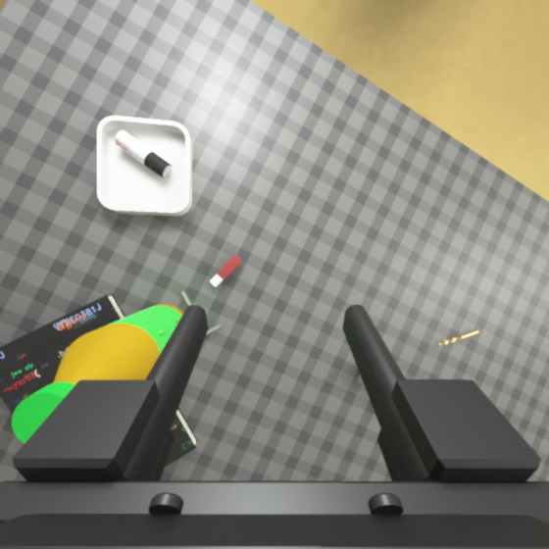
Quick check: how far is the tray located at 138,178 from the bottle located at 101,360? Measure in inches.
10.1 inches
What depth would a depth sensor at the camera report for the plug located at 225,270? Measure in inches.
13.3 inches
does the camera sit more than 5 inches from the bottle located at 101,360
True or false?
true
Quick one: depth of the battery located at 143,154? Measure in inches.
12.1 inches
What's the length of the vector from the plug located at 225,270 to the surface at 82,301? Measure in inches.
7.7 inches
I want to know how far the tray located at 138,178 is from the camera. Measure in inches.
12.9 inches
